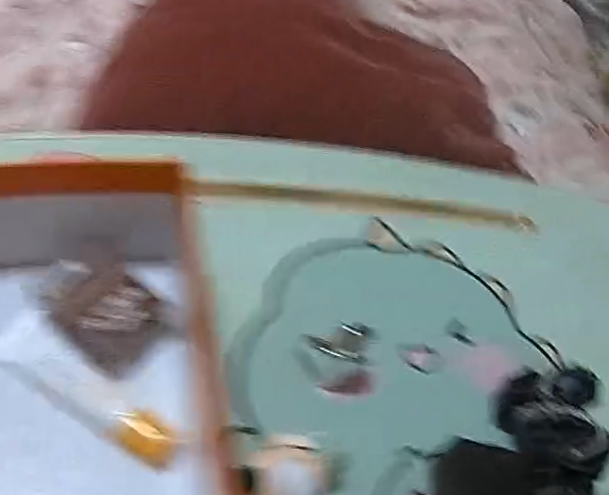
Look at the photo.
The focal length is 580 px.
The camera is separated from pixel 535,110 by 74.9 centimetres.
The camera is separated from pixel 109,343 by 24.0 centimetres.
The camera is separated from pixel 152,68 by 37.1 centimetres.
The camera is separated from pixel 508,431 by 27.7 centimetres.
